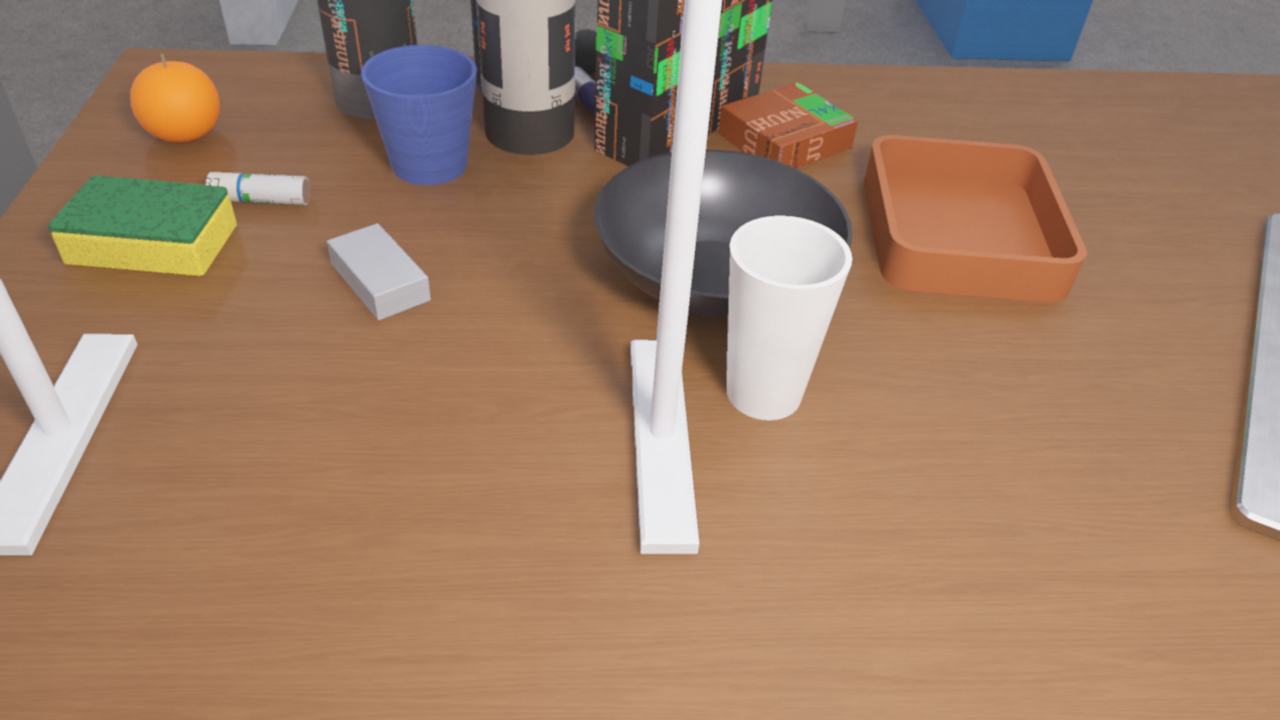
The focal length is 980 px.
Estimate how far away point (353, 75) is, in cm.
81.3
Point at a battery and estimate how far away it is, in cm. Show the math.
Location: (263, 188)
Endpoints: (226, 187), (309, 191)
Apparent size = sqrt((309 - 226)^2 + (191 - 187)^2) = 83 px
Real size: about 6.1 cm
Depth = focal length * real size / apparent size = 980 * 6.1 / 83 = 72.0 cm
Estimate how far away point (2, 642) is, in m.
0.466
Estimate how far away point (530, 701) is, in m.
0.458
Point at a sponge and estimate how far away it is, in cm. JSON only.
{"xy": [144, 225], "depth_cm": 65.7}
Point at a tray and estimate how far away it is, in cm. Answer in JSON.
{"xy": [970, 217], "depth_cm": 76.9}
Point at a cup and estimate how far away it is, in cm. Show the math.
Location: (423, 121)
Endpoints: (407, 181), (421, 45)
Apparent size = sqrt((421 - 407)^2 + (181 - 45)^2) = 137 px
Real size: about 10.7 cm
Depth = focal length * real size / apparent size = 980 * 10.7 / 137 = 76.5 cm
